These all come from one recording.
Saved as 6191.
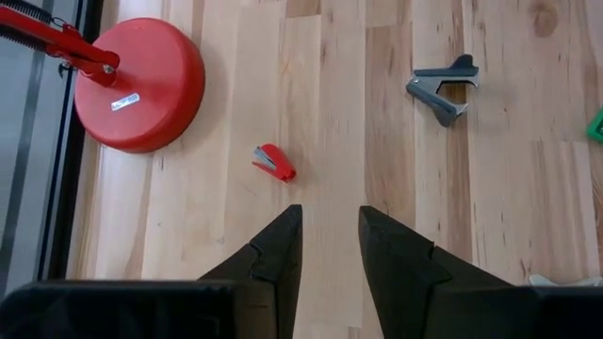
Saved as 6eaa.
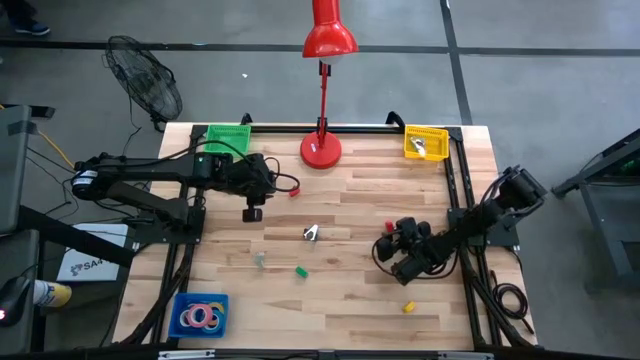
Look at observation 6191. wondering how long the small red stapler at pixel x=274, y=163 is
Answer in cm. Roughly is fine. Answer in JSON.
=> {"answer_cm": 5}
